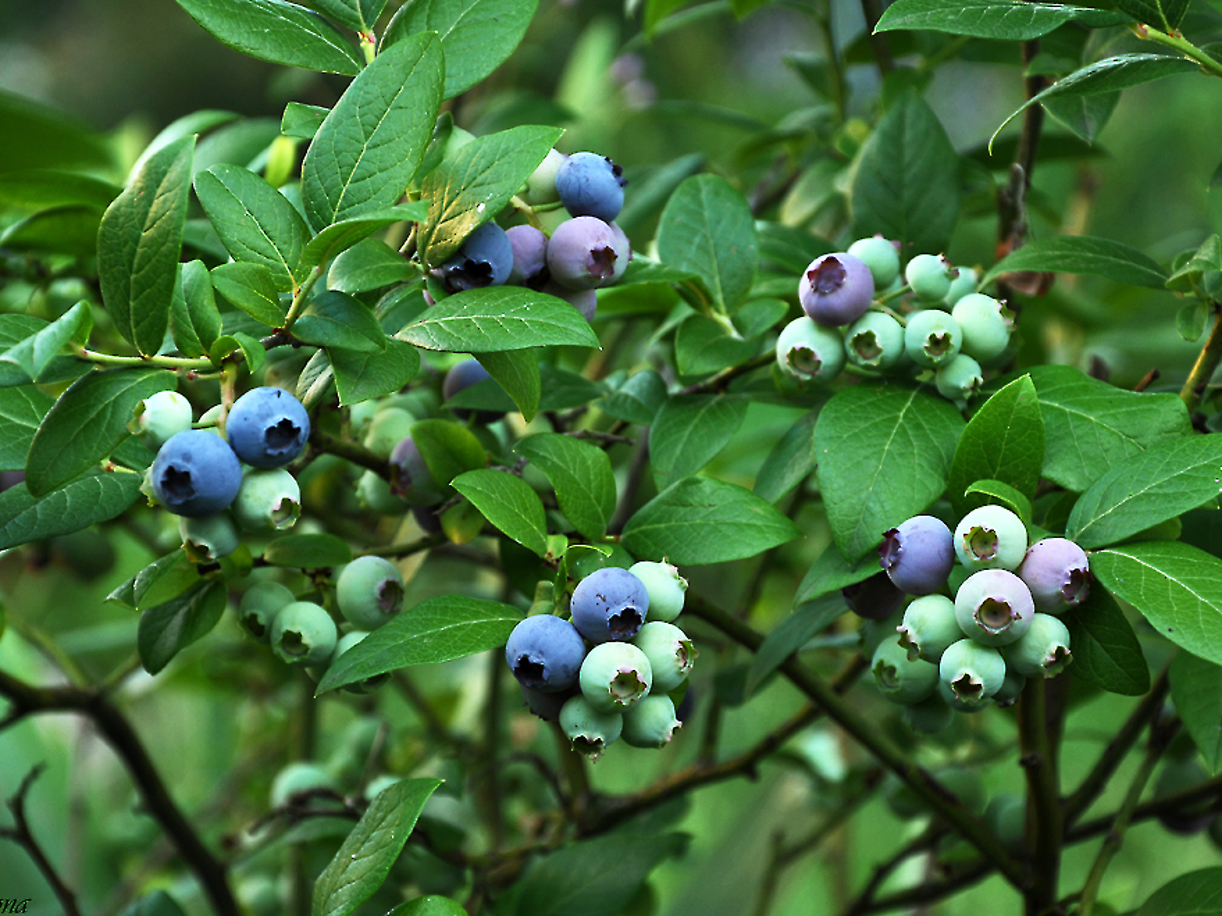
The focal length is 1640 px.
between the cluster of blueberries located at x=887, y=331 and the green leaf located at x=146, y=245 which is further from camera the cluster of blueberries
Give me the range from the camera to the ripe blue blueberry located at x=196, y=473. around 26.7 centimeters
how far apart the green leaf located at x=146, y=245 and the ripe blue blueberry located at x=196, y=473 around 4.0 centimeters
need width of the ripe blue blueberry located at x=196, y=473 around 1.4 centimeters
